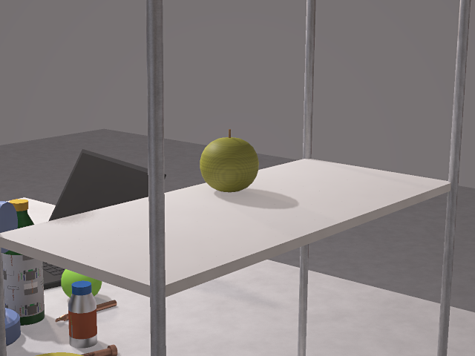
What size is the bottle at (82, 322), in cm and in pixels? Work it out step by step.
Actual span ≈ 10.3 cm
Edges: (82, 281), (82, 348)
Span in the image = 348 − 281 = 67 px
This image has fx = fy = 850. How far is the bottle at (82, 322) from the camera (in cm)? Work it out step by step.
Distance = focal length × actual span ÷ span in the image = 850 × 10.3 ÷ 67 = 130.7 cm
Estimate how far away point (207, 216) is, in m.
0.879
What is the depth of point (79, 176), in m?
1.894
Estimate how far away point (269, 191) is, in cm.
99.1
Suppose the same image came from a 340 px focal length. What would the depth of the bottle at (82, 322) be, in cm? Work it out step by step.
Distance = focal length × actual span ÷ span in the image = 340 × 10.3 ÷ 67 = 52.3 cm
